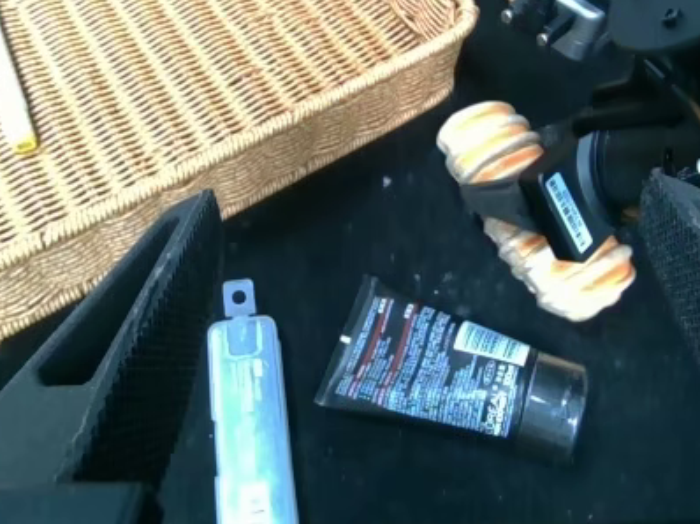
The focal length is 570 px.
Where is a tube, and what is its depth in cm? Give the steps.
Location: (424, 368)
Edge pixels: (339, 338), (578, 433)
Apparent span = sqrt((578 - 339)^2 + (433 - 338)^2) = 257 px
Real span ≈ 12.9 cm
Depth = focal length * real span / apparent span = 570 * 12.9 / 257 = 28.6 cm
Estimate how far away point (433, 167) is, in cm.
36.9
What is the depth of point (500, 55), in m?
0.417
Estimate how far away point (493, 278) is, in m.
0.339
